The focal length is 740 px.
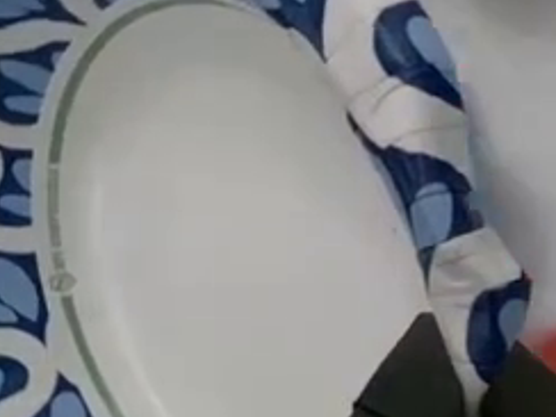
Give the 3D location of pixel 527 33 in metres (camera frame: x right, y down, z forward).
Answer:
(0.159, -0.112, 0.452)

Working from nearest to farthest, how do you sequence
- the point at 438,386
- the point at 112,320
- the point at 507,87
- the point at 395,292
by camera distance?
the point at 438,386
the point at 395,292
the point at 112,320
the point at 507,87

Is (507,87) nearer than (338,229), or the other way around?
(338,229)

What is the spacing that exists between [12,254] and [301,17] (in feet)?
0.412

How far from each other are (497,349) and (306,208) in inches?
3.04

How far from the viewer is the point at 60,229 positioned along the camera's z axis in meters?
0.200

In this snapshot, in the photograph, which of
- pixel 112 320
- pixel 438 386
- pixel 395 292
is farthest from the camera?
pixel 112 320

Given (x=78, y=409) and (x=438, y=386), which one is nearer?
(x=438, y=386)

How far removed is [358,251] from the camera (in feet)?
0.485

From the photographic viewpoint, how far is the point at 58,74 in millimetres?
187

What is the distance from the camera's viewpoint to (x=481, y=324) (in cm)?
8.3

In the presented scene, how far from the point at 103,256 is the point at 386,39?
12.4cm

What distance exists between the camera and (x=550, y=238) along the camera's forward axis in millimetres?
404

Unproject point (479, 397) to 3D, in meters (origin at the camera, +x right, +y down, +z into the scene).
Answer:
(0.022, 0.021, 0.078)

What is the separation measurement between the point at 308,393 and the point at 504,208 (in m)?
0.297

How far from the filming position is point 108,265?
196mm

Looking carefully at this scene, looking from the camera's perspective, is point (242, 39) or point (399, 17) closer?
point (399, 17)

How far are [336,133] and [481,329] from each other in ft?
0.230

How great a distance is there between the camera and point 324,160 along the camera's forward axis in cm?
15.0

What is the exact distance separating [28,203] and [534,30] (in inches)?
14.05

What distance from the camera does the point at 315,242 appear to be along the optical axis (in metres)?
0.155

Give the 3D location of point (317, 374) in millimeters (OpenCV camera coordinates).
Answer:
(9, 36, 158)

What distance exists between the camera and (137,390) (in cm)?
19.3
